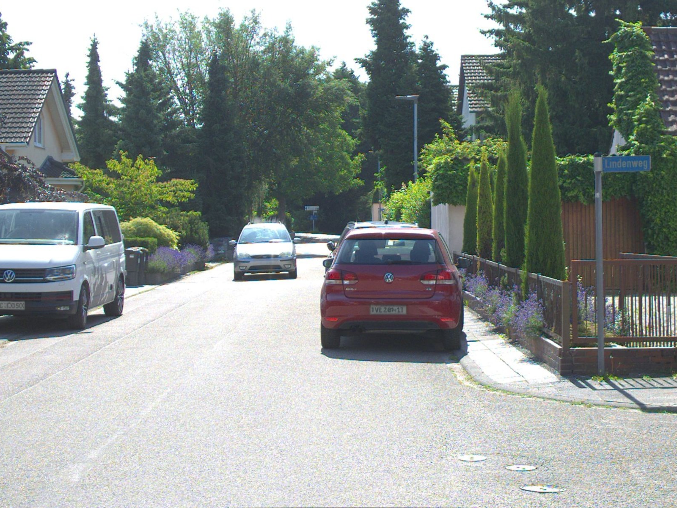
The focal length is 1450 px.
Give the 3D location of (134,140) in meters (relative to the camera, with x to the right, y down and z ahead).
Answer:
(-8.20, -4.55, 58.41)

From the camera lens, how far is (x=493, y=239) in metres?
23.4

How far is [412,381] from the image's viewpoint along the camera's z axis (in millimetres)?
14357

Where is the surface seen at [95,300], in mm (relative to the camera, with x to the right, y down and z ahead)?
(-3676, 704, 21950)

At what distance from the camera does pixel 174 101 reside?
203 ft

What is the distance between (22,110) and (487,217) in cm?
2224

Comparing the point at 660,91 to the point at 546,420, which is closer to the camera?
the point at 546,420

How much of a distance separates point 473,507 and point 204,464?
6.85 ft

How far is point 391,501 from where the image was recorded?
8.13 metres

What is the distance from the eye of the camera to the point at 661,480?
8767 millimetres

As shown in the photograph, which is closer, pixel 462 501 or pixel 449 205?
pixel 462 501

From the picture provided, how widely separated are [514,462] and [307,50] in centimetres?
5838

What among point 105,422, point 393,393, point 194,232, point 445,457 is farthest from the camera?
point 194,232

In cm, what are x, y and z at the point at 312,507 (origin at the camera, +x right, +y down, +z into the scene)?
(-14, 138, 794)

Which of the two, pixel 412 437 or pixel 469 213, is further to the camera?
pixel 469 213

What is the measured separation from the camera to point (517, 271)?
19.8 metres

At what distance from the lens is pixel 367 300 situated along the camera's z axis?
17270 millimetres

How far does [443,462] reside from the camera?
952 cm

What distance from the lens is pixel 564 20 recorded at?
181 feet

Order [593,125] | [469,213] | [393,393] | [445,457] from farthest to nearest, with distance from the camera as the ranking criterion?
[593,125], [469,213], [393,393], [445,457]

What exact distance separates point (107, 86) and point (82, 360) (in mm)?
44431

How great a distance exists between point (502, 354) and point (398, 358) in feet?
4.08

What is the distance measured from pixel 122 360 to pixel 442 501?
913 cm
